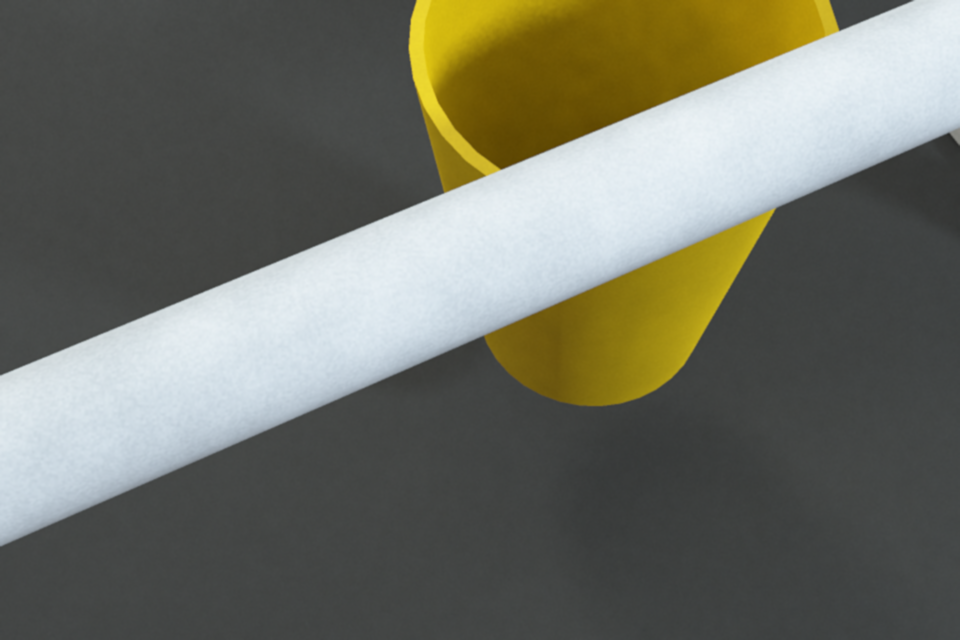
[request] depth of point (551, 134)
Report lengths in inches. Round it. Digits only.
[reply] 15
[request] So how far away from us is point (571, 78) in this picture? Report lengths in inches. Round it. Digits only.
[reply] 14
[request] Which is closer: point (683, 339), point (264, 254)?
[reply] point (683, 339)
